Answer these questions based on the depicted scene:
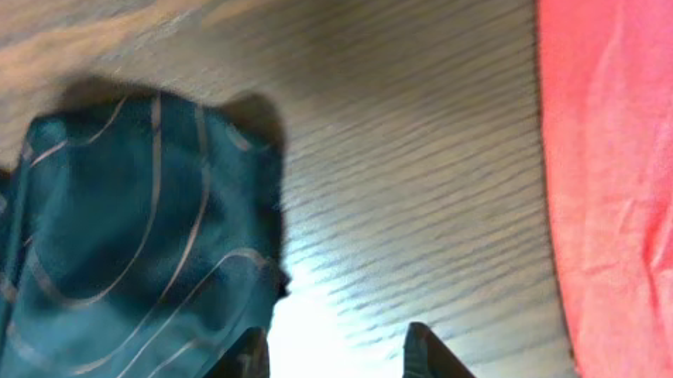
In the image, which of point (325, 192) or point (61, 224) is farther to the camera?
point (325, 192)

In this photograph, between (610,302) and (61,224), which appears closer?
(61,224)

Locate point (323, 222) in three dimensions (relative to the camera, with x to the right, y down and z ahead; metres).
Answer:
(-0.005, 0.013, 0.180)

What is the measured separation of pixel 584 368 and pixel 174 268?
0.167 meters

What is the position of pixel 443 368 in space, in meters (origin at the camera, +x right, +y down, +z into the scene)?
(0.017, 0.029, 0.072)

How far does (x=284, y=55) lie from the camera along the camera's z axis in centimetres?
16.9

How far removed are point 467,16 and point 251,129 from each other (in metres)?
0.089

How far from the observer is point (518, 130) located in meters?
0.175

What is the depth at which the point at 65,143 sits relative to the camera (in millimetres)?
149

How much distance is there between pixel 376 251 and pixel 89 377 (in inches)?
4.52

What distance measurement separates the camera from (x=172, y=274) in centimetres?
16.3

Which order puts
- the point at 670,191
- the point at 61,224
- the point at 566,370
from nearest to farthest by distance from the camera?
the point at 61,224 → the point at 670,191 → the point at 566,370

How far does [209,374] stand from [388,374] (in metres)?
0.138

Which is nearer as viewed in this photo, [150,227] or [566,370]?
[150,227]

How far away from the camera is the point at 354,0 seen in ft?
0.543

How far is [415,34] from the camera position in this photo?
0.551ft

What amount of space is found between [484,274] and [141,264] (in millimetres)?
131

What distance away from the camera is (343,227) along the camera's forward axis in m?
0.181

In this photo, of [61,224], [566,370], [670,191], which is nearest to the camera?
[61,224]

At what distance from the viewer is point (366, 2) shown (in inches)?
6.52

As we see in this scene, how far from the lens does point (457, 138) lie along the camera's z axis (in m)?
0.175

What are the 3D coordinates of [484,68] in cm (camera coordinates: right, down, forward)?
(5.5, -4.5, 17.0)

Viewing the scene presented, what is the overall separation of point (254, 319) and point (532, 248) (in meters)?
0.113
